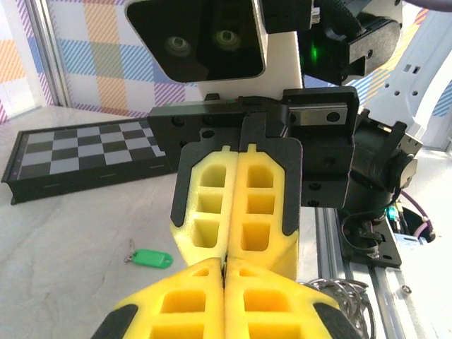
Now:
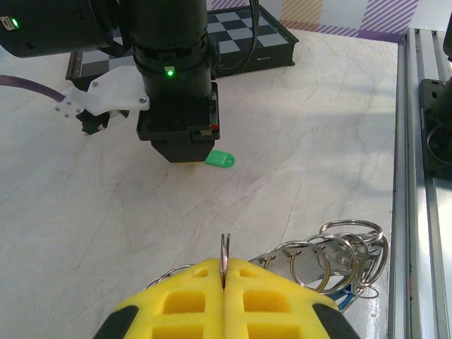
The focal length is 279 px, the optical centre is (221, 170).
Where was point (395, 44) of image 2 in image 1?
hidden
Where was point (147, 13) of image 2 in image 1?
moved
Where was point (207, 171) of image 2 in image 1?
[146, 272]
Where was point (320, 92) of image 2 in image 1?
hidden
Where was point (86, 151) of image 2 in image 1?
[15, 258]
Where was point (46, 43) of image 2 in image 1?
moved
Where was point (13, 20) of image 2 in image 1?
out of view
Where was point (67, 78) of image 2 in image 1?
[3, 180]
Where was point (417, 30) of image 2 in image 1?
hidden
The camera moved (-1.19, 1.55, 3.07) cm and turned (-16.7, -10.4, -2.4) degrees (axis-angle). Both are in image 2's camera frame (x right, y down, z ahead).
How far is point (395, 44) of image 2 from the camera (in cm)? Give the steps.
In image 1: hidden, so can't triangulate
Depth: about 51.2 cm
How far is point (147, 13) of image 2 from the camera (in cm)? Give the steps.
In image 1: it moved, so can't triangulate
Depth: about 16.5 cm
